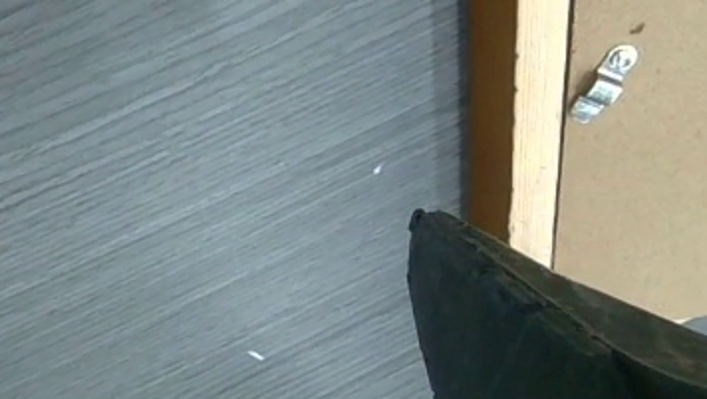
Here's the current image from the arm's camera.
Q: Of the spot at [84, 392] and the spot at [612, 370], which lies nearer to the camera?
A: The spot at [612, 370].
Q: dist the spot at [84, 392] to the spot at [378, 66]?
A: Roughly 12.3 centimetres.
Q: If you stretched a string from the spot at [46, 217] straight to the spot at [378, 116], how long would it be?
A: Roughly 9.1 centimetres.
